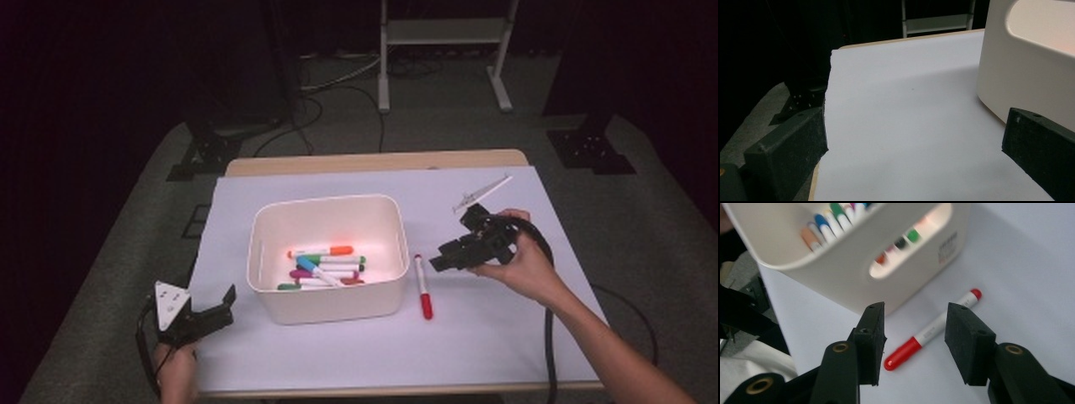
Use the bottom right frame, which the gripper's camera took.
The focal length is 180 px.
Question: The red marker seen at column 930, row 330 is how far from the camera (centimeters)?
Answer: 20.0 centimeters

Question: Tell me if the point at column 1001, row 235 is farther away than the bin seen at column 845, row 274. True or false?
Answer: true

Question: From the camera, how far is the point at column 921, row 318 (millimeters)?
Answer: 221 millimeters

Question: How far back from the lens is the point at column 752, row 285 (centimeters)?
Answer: 130.5 centimeters

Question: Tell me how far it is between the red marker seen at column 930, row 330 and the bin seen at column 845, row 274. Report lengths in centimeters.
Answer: 11.5 centimeters

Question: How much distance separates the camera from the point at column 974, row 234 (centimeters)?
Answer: 23.8 centimeters

